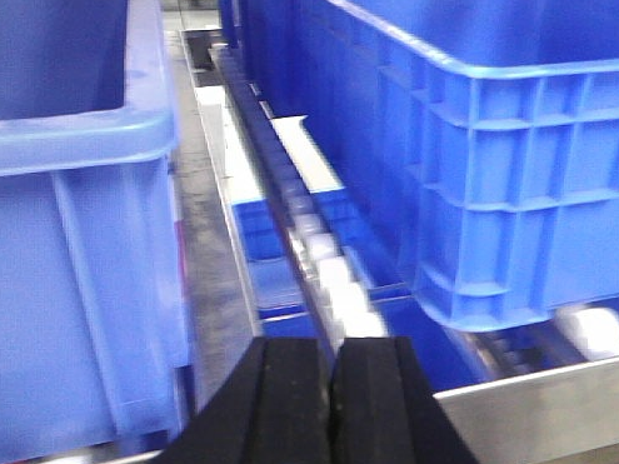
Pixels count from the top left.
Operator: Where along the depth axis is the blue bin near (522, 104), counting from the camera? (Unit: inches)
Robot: About 12.4 inches.
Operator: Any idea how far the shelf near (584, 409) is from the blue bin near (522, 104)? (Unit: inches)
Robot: About 6.5 inches.
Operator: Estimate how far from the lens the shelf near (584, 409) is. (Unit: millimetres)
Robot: About 337 millimetres.
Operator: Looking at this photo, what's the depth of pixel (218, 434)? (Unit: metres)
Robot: About 0.083 metres.
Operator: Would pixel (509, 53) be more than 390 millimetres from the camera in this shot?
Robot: Yep.
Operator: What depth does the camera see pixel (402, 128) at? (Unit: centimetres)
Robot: About 40.8 centimetres.
